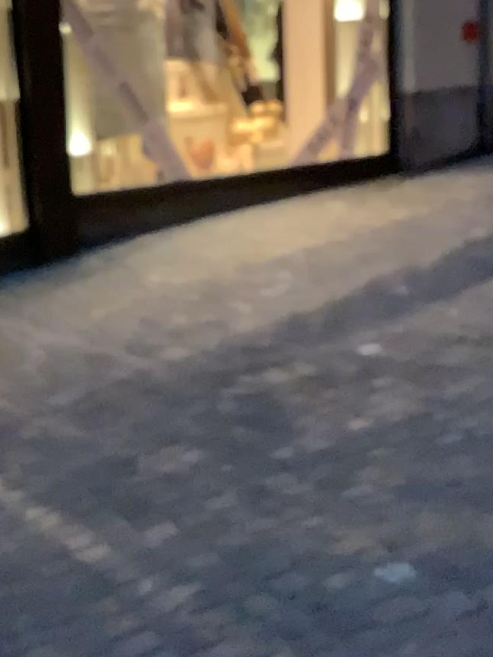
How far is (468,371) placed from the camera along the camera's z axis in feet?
14.0

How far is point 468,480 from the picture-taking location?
3362 millimetres

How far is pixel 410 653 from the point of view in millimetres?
2542

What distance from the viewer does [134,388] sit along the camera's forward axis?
15.0ft

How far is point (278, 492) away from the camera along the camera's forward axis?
3.46 m

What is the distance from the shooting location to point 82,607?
293 centimetres

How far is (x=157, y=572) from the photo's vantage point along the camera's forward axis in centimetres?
306
